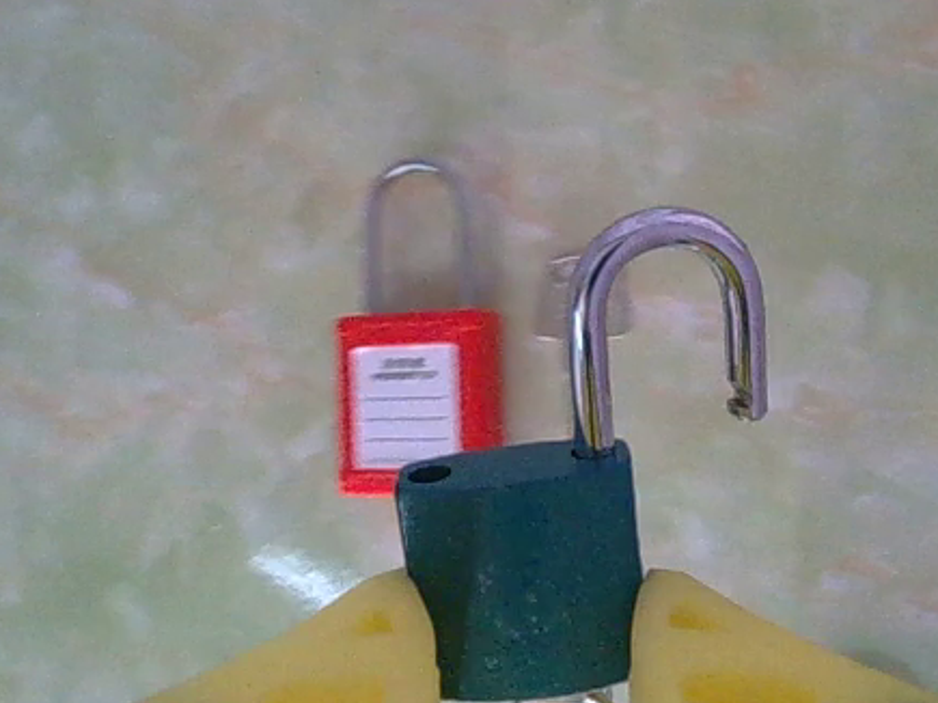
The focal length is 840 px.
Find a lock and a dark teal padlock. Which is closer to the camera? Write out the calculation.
Lock: at (417, 369), depth ≈ 20.6 cm
Dark teal padlock: at (518, 533), depth ≈ 8.2 cm
Comparison: 8.2 < 20.6
Closer to the camera: dark teal padlock
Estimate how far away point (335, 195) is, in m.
0.240
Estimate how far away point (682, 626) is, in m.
0.077
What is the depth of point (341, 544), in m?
0.231
